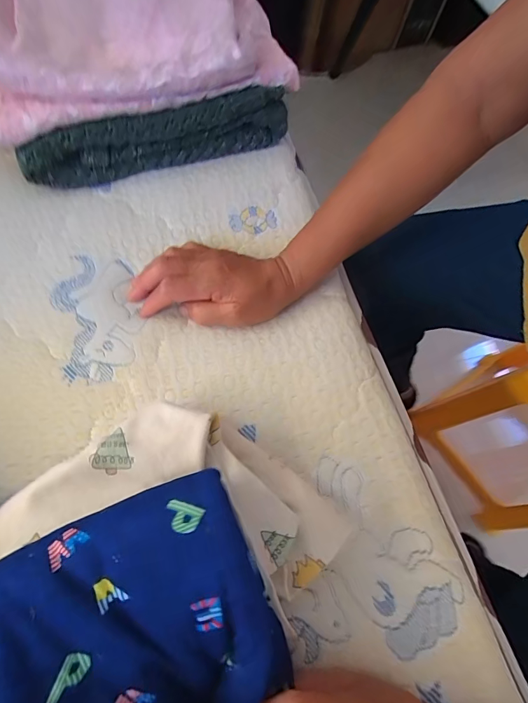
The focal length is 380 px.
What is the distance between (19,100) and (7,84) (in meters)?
0.015

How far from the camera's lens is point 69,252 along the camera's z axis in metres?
0.369

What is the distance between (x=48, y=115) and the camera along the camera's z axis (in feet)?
1.134

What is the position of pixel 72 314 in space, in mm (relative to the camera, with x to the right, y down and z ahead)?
(-185, -35, 345)

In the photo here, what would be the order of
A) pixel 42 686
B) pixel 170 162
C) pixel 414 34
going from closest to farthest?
pixel 42 686 → pixel 170 162 → pixel 414 34

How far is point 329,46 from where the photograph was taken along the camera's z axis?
131.6 centimetres

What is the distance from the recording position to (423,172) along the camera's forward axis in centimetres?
35.0

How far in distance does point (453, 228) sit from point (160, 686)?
52.3 centimetres

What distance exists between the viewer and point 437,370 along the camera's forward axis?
1.014 meters

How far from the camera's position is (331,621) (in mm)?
278

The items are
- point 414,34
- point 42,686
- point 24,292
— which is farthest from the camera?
point 414,34

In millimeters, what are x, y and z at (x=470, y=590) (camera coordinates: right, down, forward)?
(148, 176, 299)

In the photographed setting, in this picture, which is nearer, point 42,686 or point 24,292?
point 42,686

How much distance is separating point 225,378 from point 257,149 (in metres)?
0.282

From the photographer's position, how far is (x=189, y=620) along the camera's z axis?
192 mm

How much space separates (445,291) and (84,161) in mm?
452

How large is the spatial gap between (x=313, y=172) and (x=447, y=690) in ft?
5.484

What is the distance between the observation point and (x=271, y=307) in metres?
0.360

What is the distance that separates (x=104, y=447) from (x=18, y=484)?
0.098 metres

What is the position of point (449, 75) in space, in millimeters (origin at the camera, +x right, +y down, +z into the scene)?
(138, -210, 323)

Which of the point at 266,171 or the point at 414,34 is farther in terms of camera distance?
the point at 414,34

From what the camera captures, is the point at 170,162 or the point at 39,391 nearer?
the point at 39,391

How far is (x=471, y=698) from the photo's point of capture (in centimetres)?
27.4
